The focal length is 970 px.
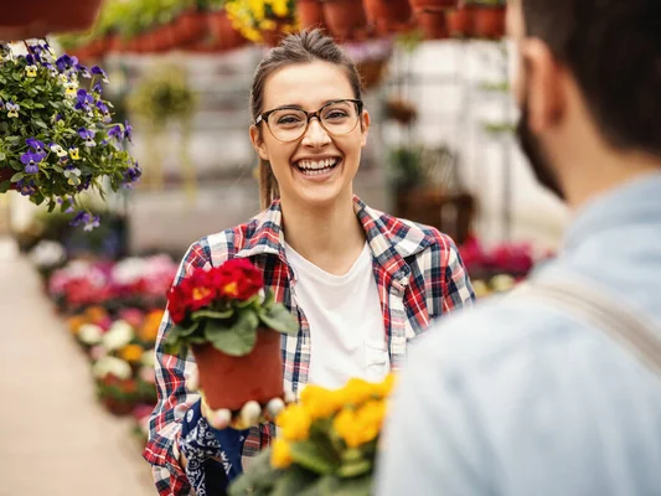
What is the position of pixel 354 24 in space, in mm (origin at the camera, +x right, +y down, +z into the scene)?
(73, -696, 3017)

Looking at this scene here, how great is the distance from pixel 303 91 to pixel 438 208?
7.02 meters

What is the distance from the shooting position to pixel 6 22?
1.27 metres

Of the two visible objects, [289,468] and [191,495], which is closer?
[289,468]

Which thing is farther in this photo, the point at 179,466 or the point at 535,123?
the point at 179,466

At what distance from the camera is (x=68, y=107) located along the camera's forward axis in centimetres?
176

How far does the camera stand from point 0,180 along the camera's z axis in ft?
5.52

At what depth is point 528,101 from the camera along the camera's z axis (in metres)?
0.83

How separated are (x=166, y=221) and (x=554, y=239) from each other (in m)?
4.42

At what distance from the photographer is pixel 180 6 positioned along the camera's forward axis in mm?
5565

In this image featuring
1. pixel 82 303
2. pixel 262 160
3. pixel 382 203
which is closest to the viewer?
pixel 262 160

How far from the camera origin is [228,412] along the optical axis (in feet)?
3.93

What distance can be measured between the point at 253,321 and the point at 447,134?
11.3m

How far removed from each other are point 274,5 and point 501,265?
9.68ft

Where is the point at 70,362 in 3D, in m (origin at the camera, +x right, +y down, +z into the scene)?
(-1.80, 0.79, 6.72)

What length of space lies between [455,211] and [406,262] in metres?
7.29

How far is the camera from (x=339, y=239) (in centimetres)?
183

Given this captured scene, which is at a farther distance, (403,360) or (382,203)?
(382,203)

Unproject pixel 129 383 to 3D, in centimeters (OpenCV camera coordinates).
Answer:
(-116, 78, 561)

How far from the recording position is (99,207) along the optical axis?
1038 cm

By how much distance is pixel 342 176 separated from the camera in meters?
1.81

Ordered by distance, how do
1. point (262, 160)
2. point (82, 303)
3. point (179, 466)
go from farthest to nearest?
point (82, 303) → point (262, 160) → point (179, 466)

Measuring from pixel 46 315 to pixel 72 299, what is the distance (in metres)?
0.70
